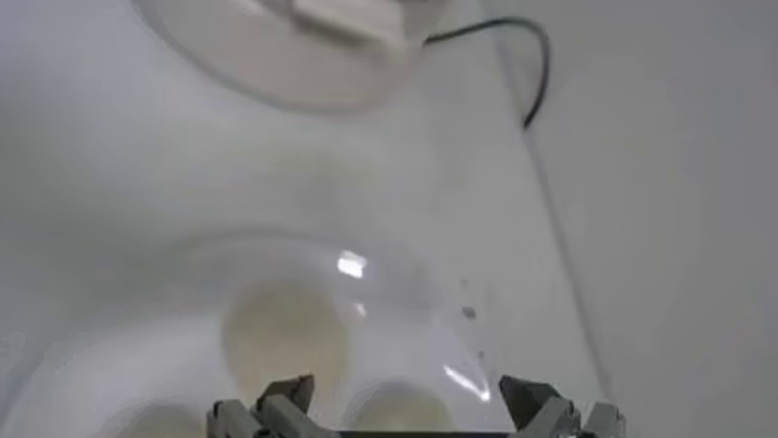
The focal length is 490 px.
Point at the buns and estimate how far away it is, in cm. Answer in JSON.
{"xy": [287, 335], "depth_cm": 33.3}
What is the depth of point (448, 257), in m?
0.422
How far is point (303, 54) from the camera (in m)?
0.435
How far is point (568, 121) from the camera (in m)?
0.554
